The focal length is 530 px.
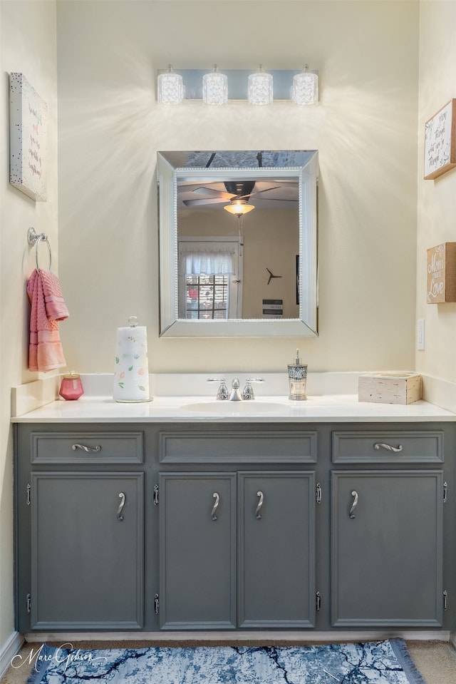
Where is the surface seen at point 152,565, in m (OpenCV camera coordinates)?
(-0.28, 0.83, 1.98)

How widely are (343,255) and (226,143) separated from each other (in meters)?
0.76

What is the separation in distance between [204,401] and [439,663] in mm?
1309

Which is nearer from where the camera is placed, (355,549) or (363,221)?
(355,549)

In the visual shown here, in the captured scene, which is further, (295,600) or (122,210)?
(122,210)

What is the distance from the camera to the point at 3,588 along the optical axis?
189cm

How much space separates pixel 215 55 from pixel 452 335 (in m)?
1.65

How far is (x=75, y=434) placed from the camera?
197 centimetres

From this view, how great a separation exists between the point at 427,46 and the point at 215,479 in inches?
81.8

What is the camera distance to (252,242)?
8.04ft

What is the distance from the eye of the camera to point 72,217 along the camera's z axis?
8.12 feet

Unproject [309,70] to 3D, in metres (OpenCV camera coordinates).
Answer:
(0.38, -1.25, 2.45)

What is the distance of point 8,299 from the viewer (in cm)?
196

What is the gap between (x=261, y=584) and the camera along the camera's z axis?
1974 millimetres

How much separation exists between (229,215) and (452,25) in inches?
45.6

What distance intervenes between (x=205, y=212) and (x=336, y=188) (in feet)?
2.04

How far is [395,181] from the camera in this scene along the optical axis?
248 centimetres

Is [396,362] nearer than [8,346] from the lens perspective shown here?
No

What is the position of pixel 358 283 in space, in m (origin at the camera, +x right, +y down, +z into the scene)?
(0.61, -0.27, 2.50)

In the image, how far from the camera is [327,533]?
1.98 meters

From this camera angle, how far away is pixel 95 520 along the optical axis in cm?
197
